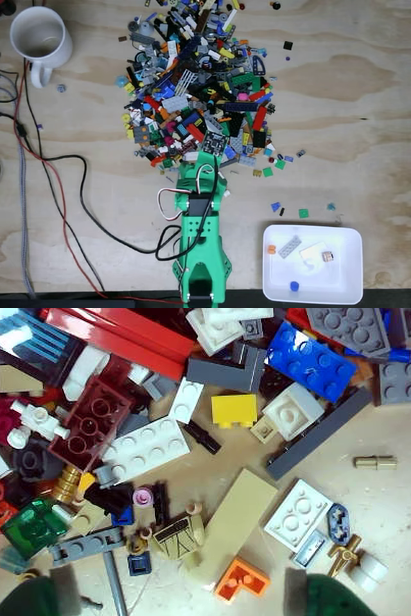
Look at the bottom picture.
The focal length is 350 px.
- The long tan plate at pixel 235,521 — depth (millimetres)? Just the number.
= 225
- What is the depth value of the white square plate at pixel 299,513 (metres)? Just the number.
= 0.221
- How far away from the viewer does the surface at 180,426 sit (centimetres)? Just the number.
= 22.5
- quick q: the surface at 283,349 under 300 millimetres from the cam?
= yes
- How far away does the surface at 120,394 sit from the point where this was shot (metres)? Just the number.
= 0.202
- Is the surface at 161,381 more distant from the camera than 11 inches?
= no
